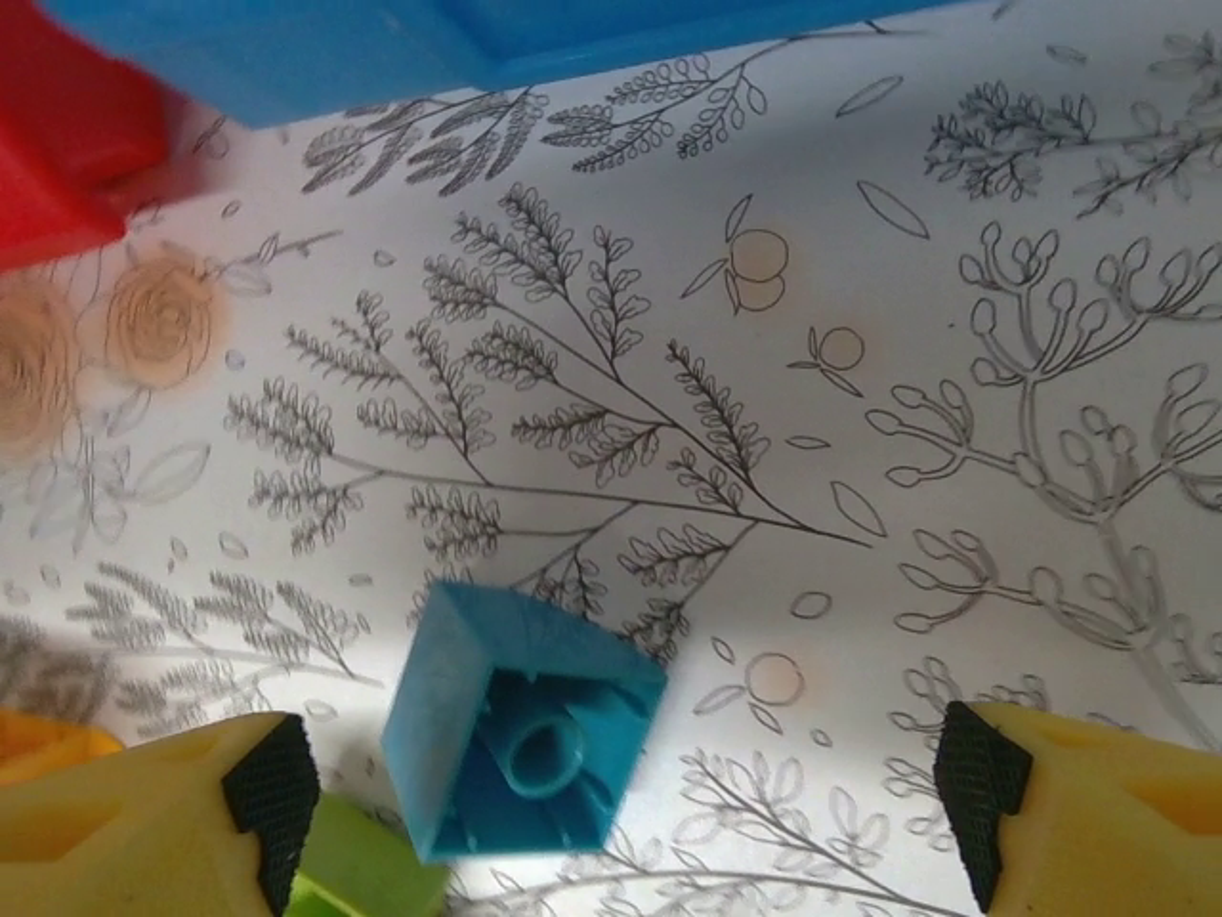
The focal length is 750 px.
Check whether the width of the blue lego located at [524, 707] is under 3 inches.
yes
